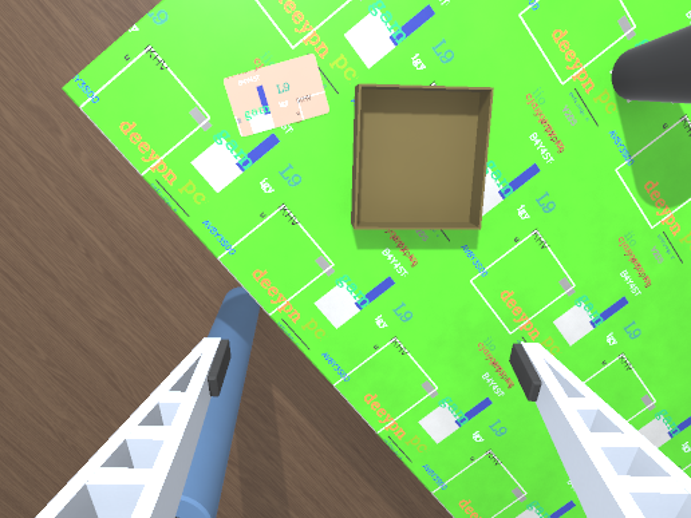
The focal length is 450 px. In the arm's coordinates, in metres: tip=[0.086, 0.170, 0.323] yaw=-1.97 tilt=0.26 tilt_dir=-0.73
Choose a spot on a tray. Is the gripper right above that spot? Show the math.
Tray: at (419, 157)
Going straight down, the gripper lands at: (318, 195)
Gap right in the image ≈ 0.097 m
Gap up in the image ≈ 0.038 m
Image right, in the arm's axes = (cos(yaw), sin(yaw)) = (cos(-1.97), sin(-1.97)) = (-0.389, -0.921)
Image up, in the arm's axes = (-sin(yaw), cos(yaw)) = (0.921, -0.389)
Move = gap right × image right + gap up × image up = 0.097 × (-0.389, -0.921) + 0.038 × (0.921, -0.389) = (-0.003, -0.104) m
Goal = tip + move = (0.086, 0.170) + (-0.003, -0.104) = (0.083, 0.066) m
Length of the move = √((-0.003)² + (-0.104)²) = 0.104 m
Lined up (within 0.02 m)? 0.104 ≥ 0.02, so no
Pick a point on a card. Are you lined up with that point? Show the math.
Card: at (276, 95)
Going straight down, the gripper lands at: (318, 195)
Gap right in the image ≈ -0.039 m
Gap up in the image ≈ 0.092 m
Image right, in the arm's axes = (cos(yaw), sin(yaw)) = (cos(-1.97), sin(-1.97)) = (-0.389, -0.921)
Image up, in the arm's axes = (-sin(yaw), cos(yaw)) = (0.921, -0.389)
Move = gap right × image right + gap up × image up = -0.039 × (-0.389, -0.921) + 0.092 × (0.921, -0.389) = (0.100, 0.000) m
Goal = tip + move = (0.086, 0.170) + (0.100, 0.000) = (0.186, 0.170) m
Length of the move = √(0.100² + 0.000²) = 0.100 m
Lined up (within 0.02 m)? 0.100 ≥ 0.02, so no
